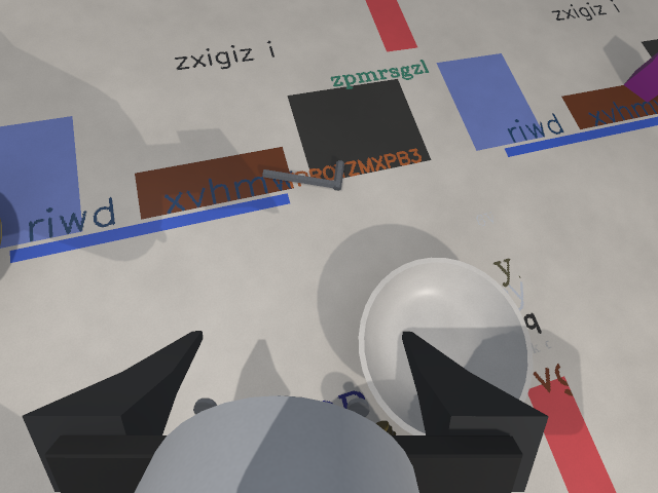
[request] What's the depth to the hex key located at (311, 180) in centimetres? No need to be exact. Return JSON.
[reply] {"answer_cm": 22}
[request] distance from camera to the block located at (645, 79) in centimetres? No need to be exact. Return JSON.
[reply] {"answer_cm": 27}
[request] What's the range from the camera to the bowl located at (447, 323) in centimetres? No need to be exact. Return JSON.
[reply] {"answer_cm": 20}
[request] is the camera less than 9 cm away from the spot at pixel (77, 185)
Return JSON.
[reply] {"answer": false}
